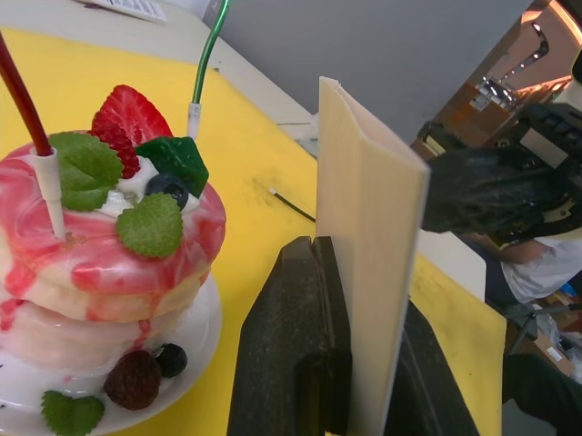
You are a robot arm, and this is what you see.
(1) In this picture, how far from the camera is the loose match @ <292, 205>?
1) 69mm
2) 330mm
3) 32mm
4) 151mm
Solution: 2
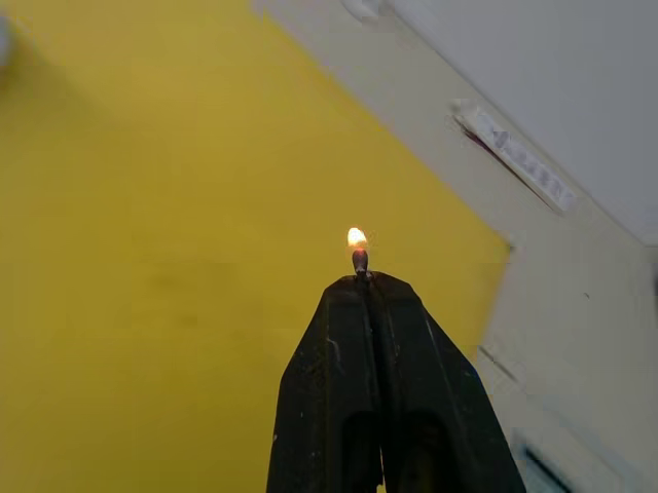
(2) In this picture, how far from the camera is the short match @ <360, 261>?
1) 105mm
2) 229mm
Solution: 1
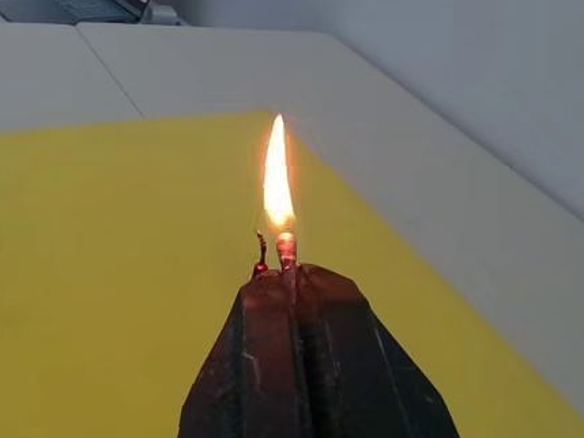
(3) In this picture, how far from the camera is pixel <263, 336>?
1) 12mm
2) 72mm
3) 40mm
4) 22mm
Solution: 2
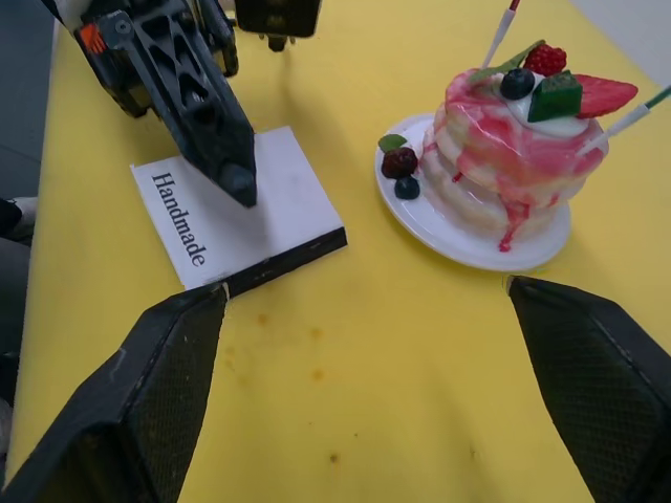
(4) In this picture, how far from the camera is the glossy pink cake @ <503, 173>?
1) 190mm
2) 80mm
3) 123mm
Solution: 1
